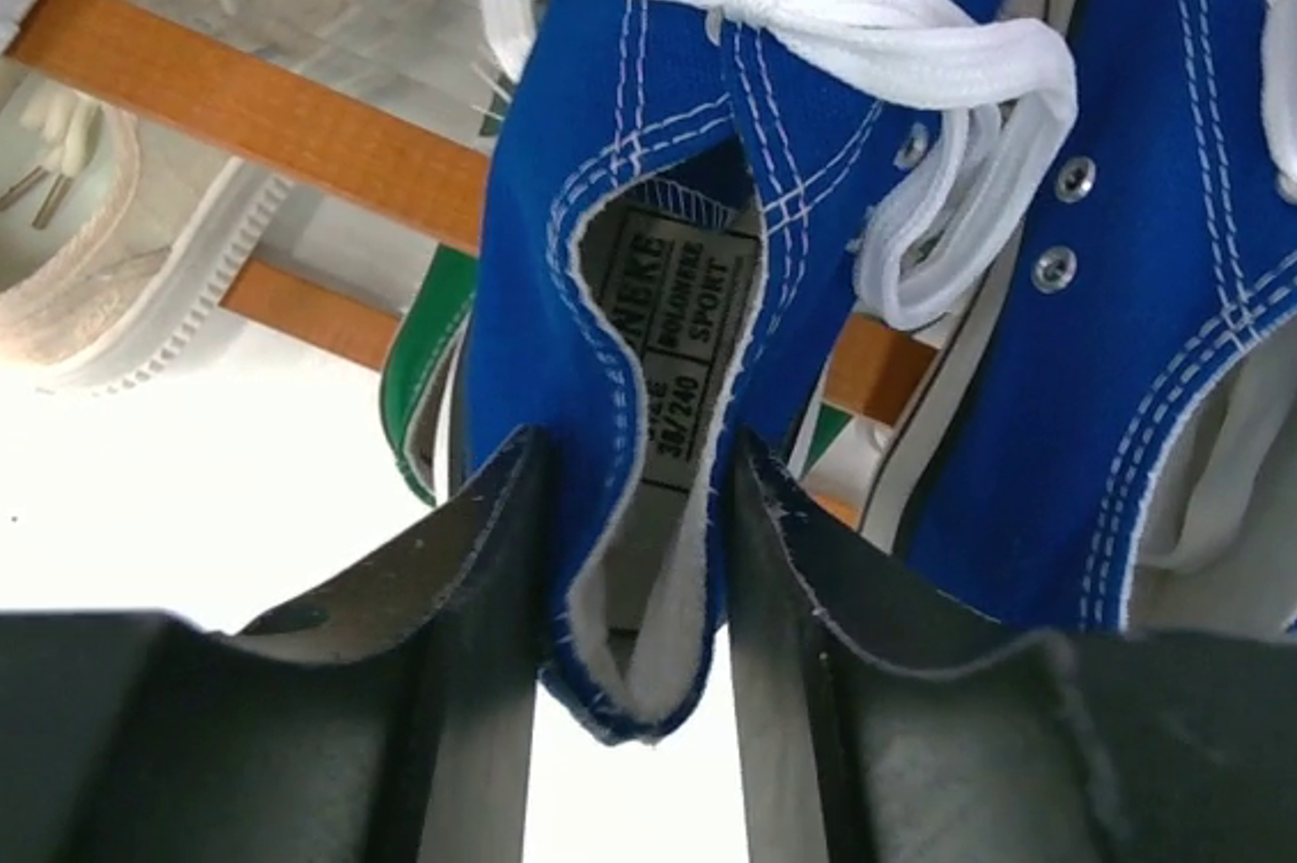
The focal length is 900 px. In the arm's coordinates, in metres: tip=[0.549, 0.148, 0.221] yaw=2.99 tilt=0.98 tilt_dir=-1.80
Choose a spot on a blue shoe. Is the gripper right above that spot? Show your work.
Blue shoe: pixel (1158, 455)
Going straight down, the gripper lands at: (638, 442)
Error right in the image ≈ 0.072 m
Error up in the image ≈ 0.000 m
Image right, in the arm's axes = (cos(yaw), sin(yaw)) = (cos(2.99), sin(2.99)) = (-0.989, 0.151)
Image up, in the arm's axes = (-sin(yaw), cos(yaw)) = (-0.151, -0.989)
Move = error right · image right + error up · image up = 0.072 · (-0.989, 0.151) + 0.000 · (-0.151, -0.989) = (-0.071, 0.011) m
New position = tip + move = (0.549, 0.148) + (-0.071, 0.011) = (0.478, 0.159) m
Distance to move = √((-0.071)² + 0.011²) = 0.072 m
Lined up (within 0.02 m)? 0.072 ≥ 0.02, so no
